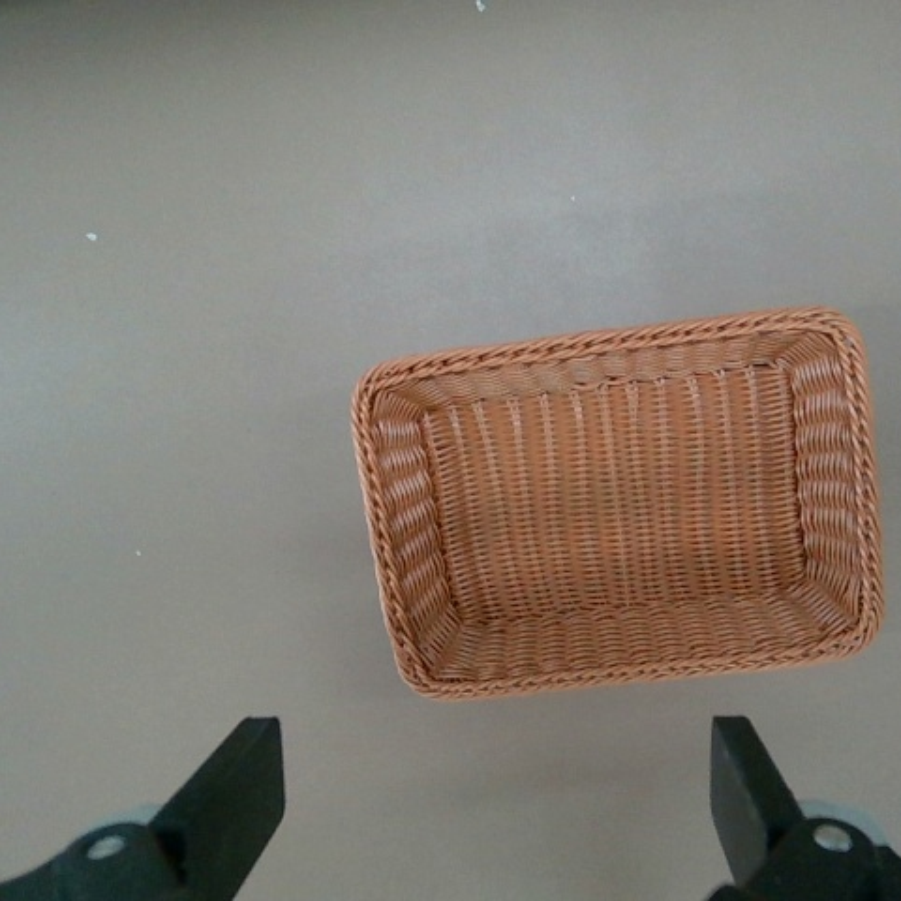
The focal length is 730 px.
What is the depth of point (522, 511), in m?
0.559
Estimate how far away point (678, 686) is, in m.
0.578
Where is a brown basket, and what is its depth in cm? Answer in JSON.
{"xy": [627, 505], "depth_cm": 55.7}
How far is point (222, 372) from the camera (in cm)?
55.9
